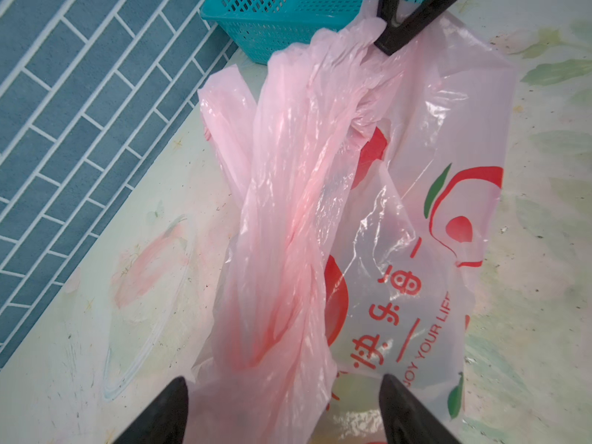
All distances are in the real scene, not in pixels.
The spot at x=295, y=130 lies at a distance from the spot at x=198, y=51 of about 53.7cm.
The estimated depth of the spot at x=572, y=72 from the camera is 26.5cm.
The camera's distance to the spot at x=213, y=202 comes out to 39.5cm.
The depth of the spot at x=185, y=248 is 38.1cm.
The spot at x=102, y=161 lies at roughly 47.4cm from the camera.
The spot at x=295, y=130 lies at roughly 11.8cm from the camera.
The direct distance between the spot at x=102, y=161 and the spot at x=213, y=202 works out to 27.0cm.
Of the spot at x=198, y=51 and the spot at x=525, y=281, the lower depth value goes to the spot at x=525, y=281.
